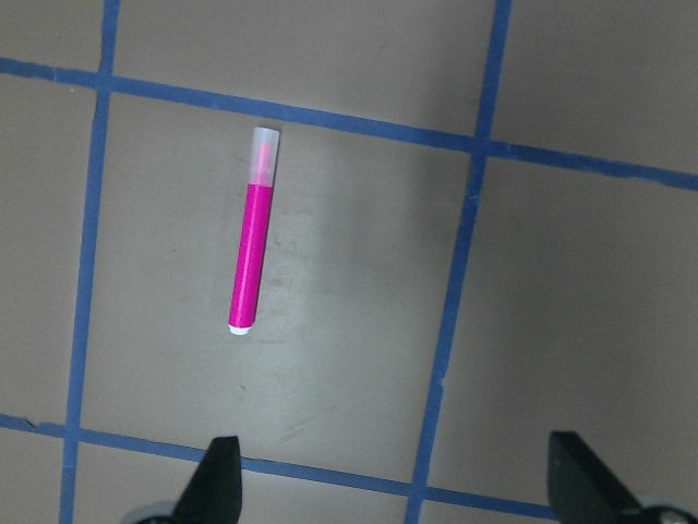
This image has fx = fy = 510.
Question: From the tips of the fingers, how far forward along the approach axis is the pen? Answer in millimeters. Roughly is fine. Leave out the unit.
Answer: 173

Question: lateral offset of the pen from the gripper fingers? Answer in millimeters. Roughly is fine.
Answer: left by 78

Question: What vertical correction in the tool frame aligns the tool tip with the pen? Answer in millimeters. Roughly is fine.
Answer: up by 50

